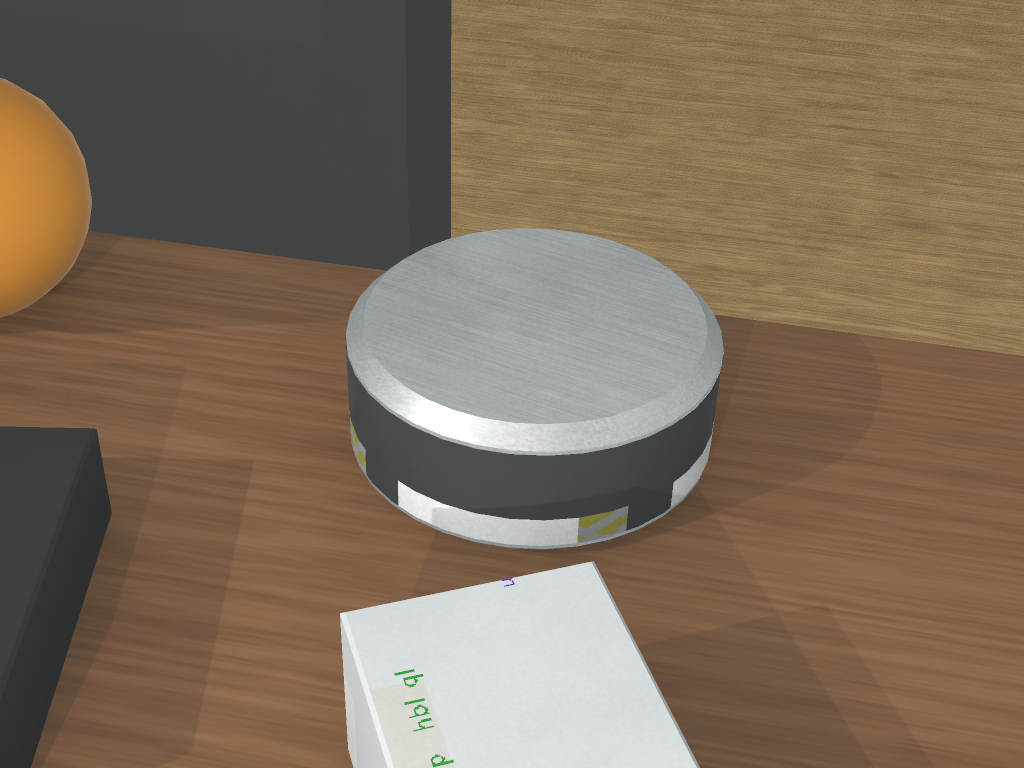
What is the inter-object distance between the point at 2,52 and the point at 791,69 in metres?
1.210

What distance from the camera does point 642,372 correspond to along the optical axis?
1.047ft

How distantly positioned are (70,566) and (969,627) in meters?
0.184

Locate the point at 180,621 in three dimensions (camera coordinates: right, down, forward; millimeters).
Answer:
(-68, 49, 305)

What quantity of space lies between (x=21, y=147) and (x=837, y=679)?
22.5 cm

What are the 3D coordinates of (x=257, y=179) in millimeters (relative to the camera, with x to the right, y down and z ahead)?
(-269, -216, 1577)

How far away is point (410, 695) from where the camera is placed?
0.242 meters

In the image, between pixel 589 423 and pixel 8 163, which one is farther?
pixel 8 163

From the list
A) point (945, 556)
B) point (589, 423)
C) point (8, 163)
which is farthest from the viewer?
point (8, 163)

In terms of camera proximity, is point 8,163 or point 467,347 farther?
point 8,163

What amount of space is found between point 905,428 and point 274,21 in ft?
3.957

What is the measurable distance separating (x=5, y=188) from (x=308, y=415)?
0.293 feet

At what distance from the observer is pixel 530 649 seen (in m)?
0.251

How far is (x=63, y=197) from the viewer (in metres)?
0.367

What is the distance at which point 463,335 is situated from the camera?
12.92 inches

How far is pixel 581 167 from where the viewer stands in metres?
2.014

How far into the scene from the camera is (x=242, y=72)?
150.5cm

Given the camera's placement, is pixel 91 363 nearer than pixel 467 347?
No

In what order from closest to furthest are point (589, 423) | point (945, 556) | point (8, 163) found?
point (589, 423) → point (945, 556) → point (8, 163)

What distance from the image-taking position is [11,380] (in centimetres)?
36.8

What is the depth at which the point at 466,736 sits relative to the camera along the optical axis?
236mm

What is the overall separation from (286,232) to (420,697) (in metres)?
1.403

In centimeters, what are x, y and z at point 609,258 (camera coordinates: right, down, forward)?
(2.3, -3.0, 35.5)
